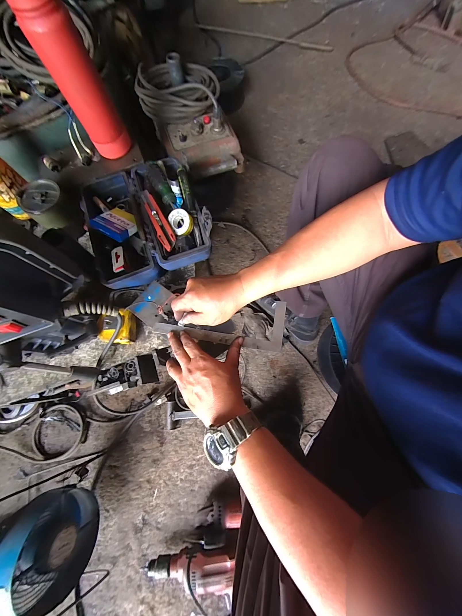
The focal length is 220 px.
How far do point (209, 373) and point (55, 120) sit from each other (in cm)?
69.0

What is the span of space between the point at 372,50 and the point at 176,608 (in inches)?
86.39

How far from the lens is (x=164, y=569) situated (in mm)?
556

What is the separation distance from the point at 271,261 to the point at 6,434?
977mm

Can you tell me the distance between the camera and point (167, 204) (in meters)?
0.486

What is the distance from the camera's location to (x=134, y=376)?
17.78 inches

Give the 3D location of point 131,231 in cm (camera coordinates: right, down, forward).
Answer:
(-21.6, -16.7, 47.6)

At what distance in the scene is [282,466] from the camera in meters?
0.249

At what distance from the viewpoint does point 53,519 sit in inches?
20.33

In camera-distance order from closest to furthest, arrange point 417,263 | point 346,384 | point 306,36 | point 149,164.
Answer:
point 417,263 → point 346,384 → point 149,164 → point 306,36

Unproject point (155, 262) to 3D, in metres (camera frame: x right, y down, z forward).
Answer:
(-0.156, -0.094, 0.451)

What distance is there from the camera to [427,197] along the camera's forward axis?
0.227m

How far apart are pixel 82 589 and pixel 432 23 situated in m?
2.411

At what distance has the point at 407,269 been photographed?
0.364 m

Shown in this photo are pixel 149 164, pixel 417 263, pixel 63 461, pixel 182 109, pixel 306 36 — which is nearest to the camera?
pixel 417 263

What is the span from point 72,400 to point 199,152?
864 millimetres

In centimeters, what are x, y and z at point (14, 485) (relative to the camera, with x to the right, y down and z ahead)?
(-64.5, 52.8, 65.2)

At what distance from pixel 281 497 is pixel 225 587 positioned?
1.938 ft

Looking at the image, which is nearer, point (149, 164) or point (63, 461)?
point (149, 164)

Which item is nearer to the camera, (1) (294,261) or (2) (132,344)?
(1) (294,261)

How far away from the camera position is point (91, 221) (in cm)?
45.9

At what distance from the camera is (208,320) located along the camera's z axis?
13.75 inches

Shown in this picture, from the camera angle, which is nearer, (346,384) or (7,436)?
(346,384)
